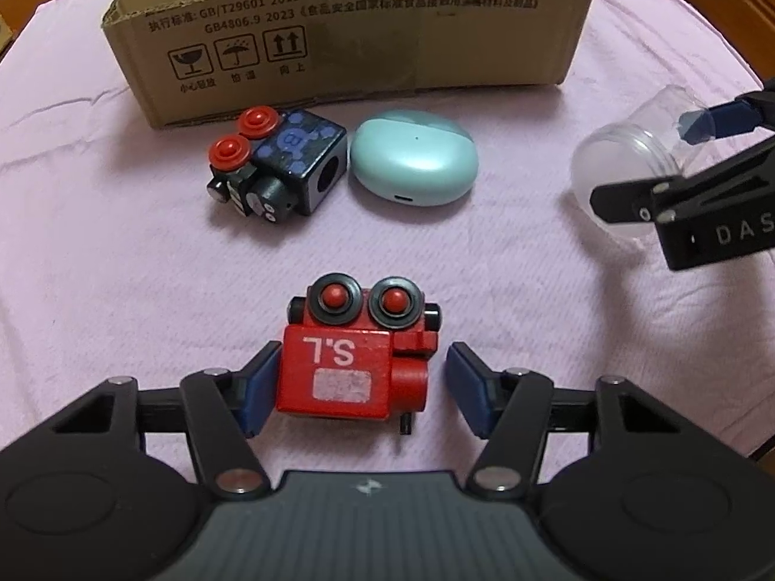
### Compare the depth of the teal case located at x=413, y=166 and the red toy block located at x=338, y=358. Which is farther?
That's the teal case.

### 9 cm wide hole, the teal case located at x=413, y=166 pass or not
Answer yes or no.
yes

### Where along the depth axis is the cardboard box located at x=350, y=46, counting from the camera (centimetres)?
Approximately 19.8 cm.

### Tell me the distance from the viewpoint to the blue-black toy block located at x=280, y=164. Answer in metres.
0.174 m or so.

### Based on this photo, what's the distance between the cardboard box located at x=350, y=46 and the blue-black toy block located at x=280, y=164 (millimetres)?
Best guess: 74 mm.

